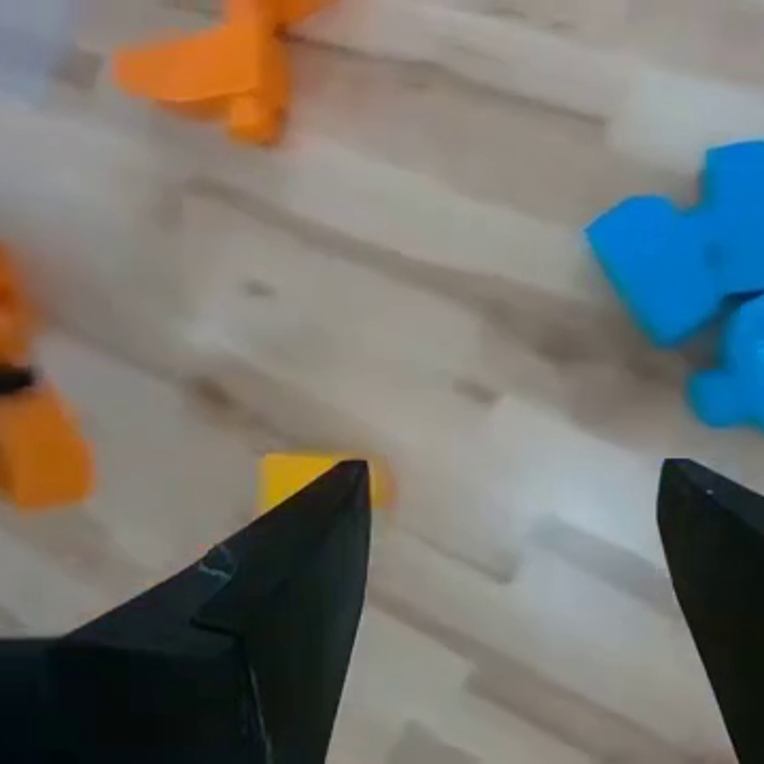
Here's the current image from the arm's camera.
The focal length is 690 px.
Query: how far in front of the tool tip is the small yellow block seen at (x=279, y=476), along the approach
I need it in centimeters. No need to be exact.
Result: Projected onto the approach axis, the distance from the fingertips to the small yellow block seen at (x=279, y=476) comes to 22 cm.
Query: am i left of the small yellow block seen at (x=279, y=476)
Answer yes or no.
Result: no
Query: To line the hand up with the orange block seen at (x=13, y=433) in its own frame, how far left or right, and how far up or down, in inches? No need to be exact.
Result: The sideways and vertical offset from the gripper's axis to the orange block seen at (x=13, y=433) is 8 in left and 3 in down.
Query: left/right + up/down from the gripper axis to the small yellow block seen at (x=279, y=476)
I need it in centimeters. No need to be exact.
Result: The in-plane displacement from the gripper axis to the small yellow block seen at (x=279, y=476) amounts to 11 cm left and 12 cm down.
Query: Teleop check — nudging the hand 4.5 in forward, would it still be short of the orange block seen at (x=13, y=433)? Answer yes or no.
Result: yes
